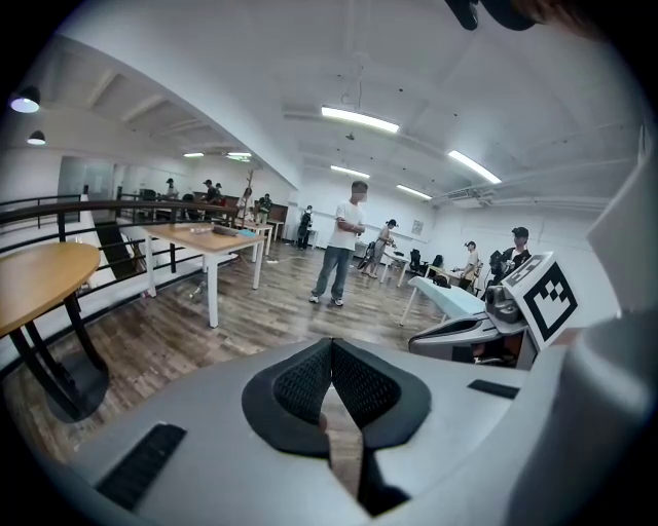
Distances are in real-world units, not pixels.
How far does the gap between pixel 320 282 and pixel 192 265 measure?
197.5cm

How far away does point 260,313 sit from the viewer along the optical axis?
62.67 inches

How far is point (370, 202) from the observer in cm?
554.4

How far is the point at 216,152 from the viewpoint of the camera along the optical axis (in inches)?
169.42

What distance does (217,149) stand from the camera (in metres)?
4.36

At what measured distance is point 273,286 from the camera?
2.31 meters

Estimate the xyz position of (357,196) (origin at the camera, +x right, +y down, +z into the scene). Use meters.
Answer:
(0.335, -0.823, 1.853)

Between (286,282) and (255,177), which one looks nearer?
(286,282)

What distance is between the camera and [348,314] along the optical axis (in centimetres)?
208.4

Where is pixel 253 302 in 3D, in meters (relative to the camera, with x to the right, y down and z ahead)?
(-0.935, 0.493, 1.743)

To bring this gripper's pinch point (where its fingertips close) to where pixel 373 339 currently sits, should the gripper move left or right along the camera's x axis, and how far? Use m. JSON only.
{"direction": "right", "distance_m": 0.495}

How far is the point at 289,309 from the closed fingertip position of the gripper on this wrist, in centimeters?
187.5

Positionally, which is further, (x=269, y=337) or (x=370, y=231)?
(x=370, y=231)

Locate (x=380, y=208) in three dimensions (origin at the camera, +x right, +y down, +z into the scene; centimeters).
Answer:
(190.9, -205.6, 557.2)

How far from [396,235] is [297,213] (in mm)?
3934

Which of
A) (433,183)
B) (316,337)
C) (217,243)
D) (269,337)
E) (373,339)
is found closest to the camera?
(217,243)

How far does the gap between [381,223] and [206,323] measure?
5859 mm

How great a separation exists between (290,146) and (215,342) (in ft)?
15.70

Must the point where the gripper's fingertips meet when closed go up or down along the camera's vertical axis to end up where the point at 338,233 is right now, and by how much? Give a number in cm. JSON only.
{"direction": "up", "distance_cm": 41.6}

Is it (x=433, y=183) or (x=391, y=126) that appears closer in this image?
(x=391, y=126)

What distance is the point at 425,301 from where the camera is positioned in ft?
11.13

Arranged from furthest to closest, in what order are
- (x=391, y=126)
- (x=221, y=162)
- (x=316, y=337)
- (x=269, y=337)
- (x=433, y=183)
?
(x=221, y=162) → (x=433, y=183) → (x=391, y=126) → (x=316, y=337) → (x=269, y=337)

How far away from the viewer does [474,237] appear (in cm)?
360.5

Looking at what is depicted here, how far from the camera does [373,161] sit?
4242 mm

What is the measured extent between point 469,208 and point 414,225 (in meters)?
2.12

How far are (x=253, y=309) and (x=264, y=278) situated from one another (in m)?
0.90

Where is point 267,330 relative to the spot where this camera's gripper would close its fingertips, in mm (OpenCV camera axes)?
(-618, 613, 1274)
